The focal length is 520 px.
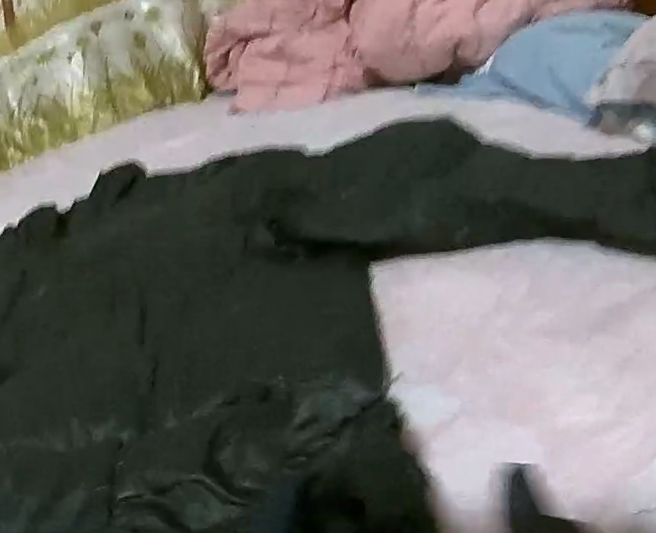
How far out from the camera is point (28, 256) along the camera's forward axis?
1.548ft

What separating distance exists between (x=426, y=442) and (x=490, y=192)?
0.211 metres

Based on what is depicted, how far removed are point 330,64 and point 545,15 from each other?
1.298 ft

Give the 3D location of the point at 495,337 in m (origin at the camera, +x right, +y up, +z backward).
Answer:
(0.077, -0.032, -0.228)

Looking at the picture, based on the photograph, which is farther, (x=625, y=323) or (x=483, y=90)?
(x=483, y=90)

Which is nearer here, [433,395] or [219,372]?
[433,395]

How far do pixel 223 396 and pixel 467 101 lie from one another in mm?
616

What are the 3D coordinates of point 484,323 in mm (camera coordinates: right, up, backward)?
(75, -27, -240)

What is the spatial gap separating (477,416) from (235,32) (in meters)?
1.098

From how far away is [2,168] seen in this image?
1231mm

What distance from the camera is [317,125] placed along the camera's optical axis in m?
0.726

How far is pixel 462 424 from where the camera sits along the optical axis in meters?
0.184

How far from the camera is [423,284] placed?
0.285 m

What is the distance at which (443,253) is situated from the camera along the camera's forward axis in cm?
31.3

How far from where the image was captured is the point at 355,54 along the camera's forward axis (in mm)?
892

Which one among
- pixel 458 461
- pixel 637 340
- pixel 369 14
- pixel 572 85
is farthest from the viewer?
pixel 369 14

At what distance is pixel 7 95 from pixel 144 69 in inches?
15.97

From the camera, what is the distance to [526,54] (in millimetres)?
659

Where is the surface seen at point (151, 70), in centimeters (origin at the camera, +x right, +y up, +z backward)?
(-45.8, 50.6, -120.1)

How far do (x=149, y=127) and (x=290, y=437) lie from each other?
3.397 ft

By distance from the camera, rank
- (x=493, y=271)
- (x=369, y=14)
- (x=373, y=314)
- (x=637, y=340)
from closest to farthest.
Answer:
(x=637, y=340) < (x=373, y=314) < (x=493, y=271) < (x=369, y=14)

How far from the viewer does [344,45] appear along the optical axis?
91.6cm

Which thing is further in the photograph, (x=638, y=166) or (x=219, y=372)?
(x=638, y=166)
